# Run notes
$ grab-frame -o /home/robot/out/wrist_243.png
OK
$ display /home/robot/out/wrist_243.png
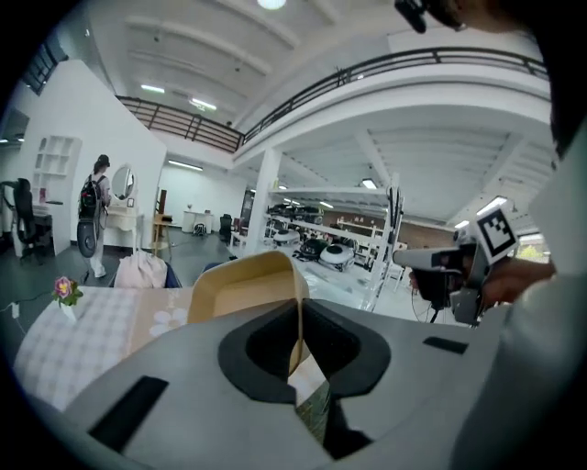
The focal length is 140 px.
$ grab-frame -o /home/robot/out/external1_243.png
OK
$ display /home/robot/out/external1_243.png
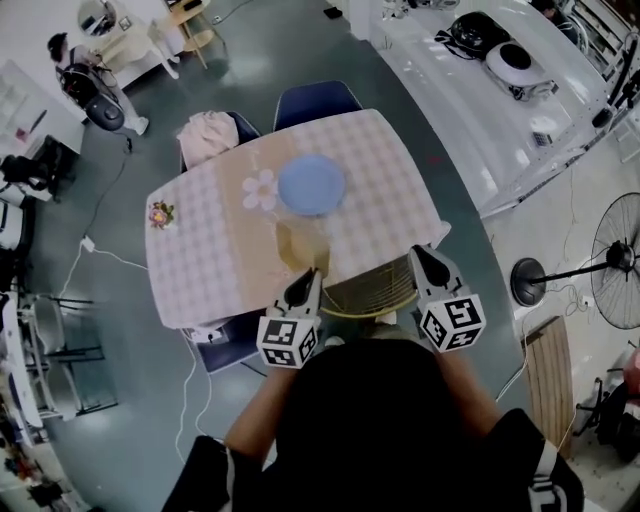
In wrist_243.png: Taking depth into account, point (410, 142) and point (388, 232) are 166 centimeters apart.
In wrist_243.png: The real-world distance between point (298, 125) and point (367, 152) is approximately 112 centimeters.
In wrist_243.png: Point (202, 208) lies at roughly 446 centimeters from the camera.
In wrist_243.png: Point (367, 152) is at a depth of 182 centimeters.
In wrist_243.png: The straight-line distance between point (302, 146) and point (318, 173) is 136 centimeters.
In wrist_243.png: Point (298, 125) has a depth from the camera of 174 centimeters.
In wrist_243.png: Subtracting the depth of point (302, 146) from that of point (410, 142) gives -106 centimeters.
